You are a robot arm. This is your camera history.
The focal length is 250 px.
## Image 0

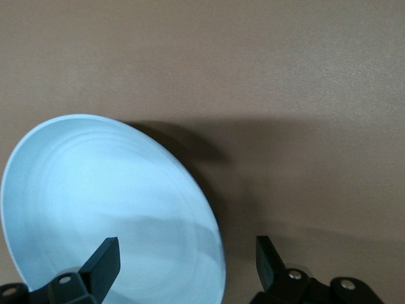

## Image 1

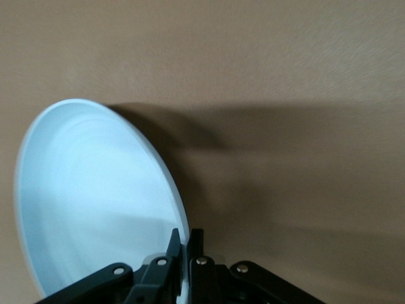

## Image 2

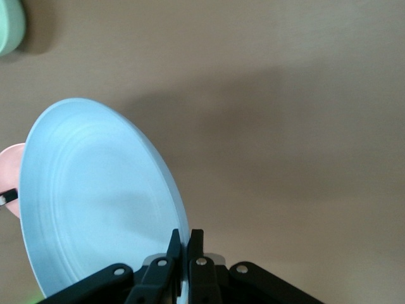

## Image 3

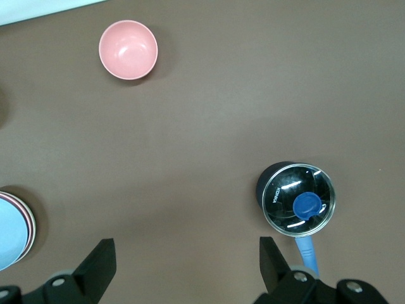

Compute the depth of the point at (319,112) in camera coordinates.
About 24.7 inches.

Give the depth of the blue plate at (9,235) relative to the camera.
About 23.8 inches.

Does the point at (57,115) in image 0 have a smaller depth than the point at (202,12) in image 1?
No.

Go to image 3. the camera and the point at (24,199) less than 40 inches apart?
Yes.

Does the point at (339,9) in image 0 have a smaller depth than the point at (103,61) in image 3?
Yes.

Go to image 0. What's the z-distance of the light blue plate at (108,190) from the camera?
About 7.9 inches.

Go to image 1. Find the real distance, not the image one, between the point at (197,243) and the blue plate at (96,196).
About 4.3 inches.

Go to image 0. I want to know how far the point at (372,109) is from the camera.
About 5.5 inches.

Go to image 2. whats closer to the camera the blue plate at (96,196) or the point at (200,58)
The blue plate at (96,196).

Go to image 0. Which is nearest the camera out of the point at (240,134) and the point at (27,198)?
The point at (240,134).

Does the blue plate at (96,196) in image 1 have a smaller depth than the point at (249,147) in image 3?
Yes.

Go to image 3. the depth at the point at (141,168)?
About 25.1 inches.

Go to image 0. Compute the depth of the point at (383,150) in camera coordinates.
About 5.6 inches.

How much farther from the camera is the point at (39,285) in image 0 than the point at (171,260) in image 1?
3.7 inches.

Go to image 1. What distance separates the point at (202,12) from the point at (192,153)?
About 3.7 inches.

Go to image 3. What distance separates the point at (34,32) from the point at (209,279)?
About 30.6 inches.

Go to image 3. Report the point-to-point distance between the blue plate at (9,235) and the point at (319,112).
About 33.1 inches.

